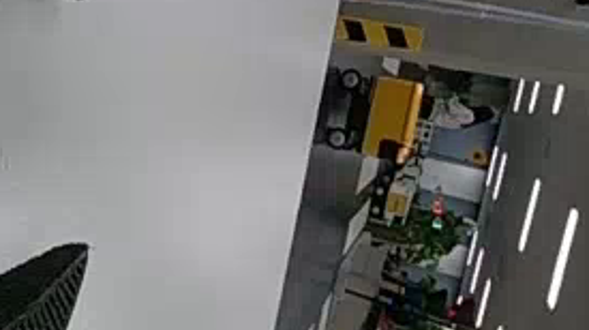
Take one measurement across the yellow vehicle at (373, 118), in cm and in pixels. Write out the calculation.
True size ≈ 70.3 cm
Opposite edges: (366, 156), (381, 78)
Size in the image = √((381 - 366)² + (156 - 78)²) = 79 px
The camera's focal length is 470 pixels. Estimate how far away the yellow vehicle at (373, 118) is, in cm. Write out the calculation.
Distance = focal length × true size / size in the image = 470 × 70.3 / 79 = 418.2 cm
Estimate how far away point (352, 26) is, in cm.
213.7
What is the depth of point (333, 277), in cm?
611.9
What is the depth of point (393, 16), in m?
2.076
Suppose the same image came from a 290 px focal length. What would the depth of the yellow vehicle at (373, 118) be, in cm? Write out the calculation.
Distance = focal length × true size / size in the image = 290 × 70.3 / 79 = 258.1 cm
